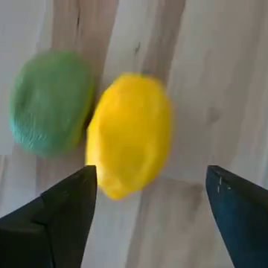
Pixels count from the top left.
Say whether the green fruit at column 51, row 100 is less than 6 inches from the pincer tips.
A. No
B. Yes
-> B
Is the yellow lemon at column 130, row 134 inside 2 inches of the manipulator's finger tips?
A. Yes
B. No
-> A
